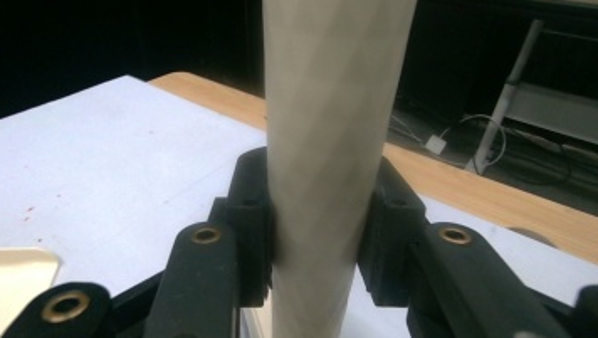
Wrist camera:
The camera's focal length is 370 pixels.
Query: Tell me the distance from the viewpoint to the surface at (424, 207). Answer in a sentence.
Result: Looking through the camera, the surface at (424, 207) is about 3.0 inches away.
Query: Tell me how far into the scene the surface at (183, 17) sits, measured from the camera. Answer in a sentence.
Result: The depth at the surface at (183, 17) is 53.7 inches.
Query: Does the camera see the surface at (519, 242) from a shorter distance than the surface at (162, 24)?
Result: yes
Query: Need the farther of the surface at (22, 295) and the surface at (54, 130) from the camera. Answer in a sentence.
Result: Checking the surface at (22, 295) against the surface at (54, 130), the farther from the camera turns out to be the surface at (54, 130).
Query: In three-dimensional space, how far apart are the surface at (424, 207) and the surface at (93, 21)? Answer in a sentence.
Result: The surface at (93, 21) lies at a distance from the surface at (424, 207) of about 49.1 inches.
